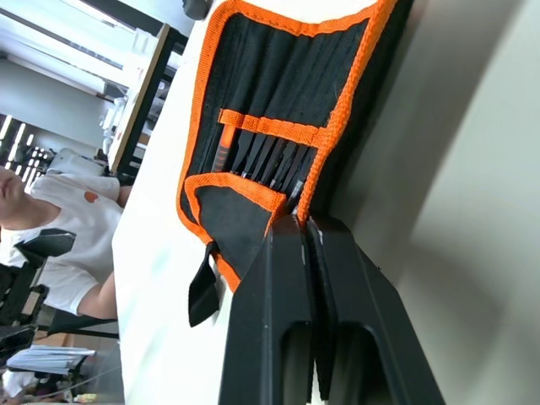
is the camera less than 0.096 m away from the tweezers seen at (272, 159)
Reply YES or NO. NO
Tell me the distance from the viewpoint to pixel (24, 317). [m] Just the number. 0.264
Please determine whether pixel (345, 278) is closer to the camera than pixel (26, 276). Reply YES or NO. YES
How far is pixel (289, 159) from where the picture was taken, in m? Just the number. 0.135
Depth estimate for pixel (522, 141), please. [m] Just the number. 0.080
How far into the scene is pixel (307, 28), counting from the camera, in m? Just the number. 0.170
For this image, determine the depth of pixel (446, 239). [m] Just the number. 0.087
